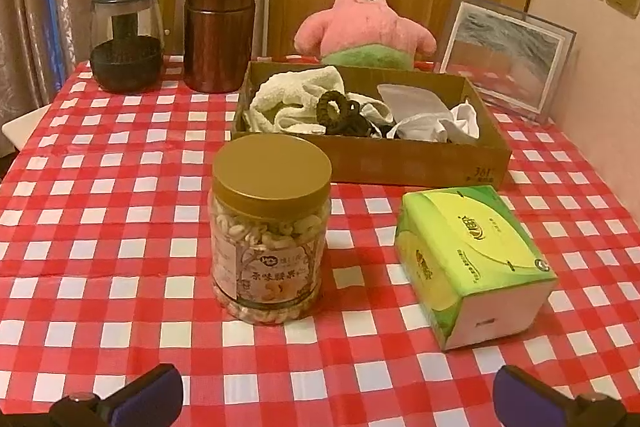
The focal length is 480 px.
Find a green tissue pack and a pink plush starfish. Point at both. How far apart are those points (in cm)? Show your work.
Green tissue pack: pixel (469, 263), depth: about 37.2 cm
Pink plush starfish: pixel (367, 16), depth: about 68.2 cm
Gap in the image plane: about 38.1 cm
Depth gap = 68.2 - 37.2 = 31.0 cm
Total distance = sqrt(gap in the image plane^2 + depth gap^2) = sqrt(38.1^2 + 31.0^2) = 49.1 cm
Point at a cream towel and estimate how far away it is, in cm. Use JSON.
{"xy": [287, 92], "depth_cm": 56.0}
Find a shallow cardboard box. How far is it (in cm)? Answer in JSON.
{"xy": [414, 160], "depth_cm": 55.3}
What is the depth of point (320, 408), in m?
0.361
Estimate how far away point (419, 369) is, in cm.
39.5
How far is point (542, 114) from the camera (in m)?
0.734
